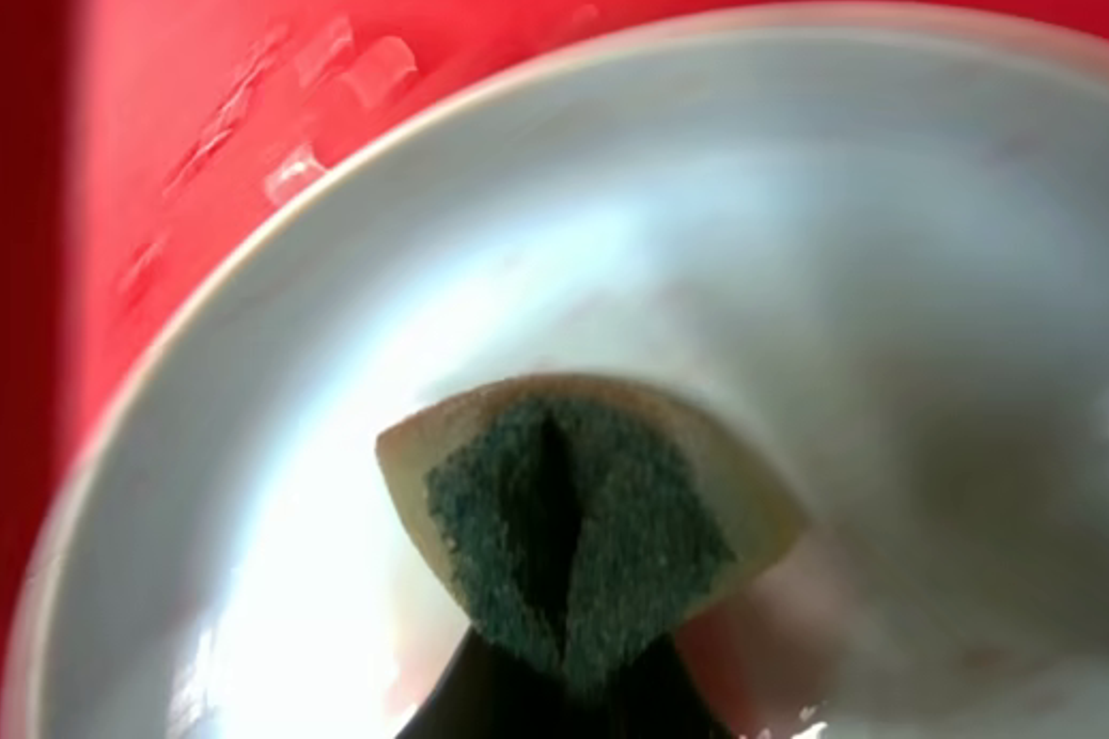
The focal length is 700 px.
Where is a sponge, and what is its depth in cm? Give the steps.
Location: (565, 494)
Edge pixels: (454, 596), (693, 405)
Size in pixels = √((693 − 454)² + (596 − 405)²) = 306 px
Real size ≈ 3.9 cm
Distance from the camera = focal length × real size / size in pixels = 700 × 3.9 / 306 = 8.9 cm
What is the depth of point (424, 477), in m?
0.09
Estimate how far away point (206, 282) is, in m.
0.09
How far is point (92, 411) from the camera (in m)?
0.10
